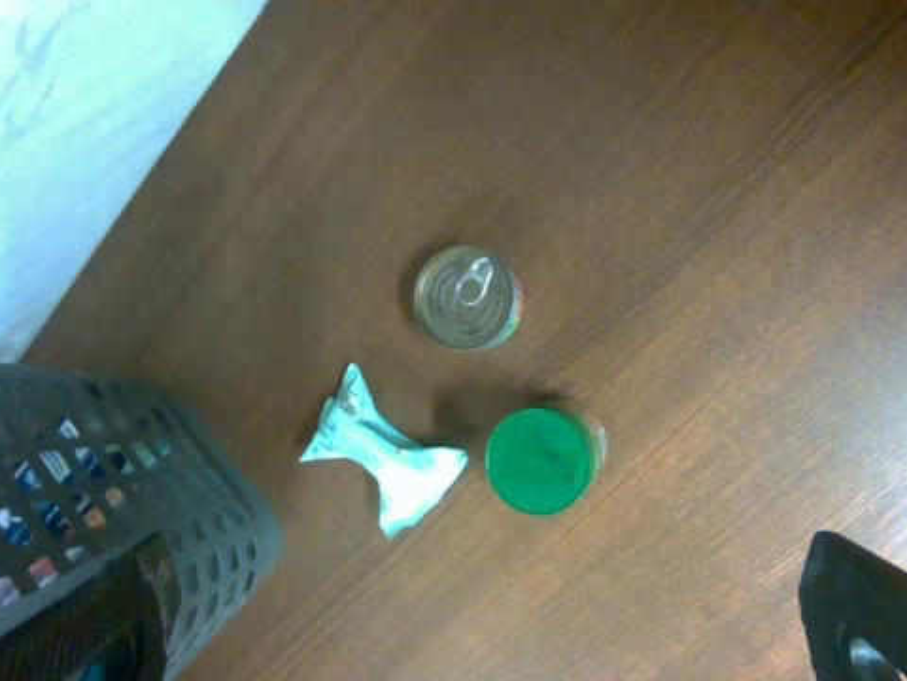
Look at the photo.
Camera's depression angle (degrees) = 69 degrees
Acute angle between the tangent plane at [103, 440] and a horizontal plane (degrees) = 83 degrees
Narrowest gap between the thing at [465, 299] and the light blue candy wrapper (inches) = 2.5 in
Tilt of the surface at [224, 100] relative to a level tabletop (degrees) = 0 degrees
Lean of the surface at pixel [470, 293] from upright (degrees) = 87 degrees
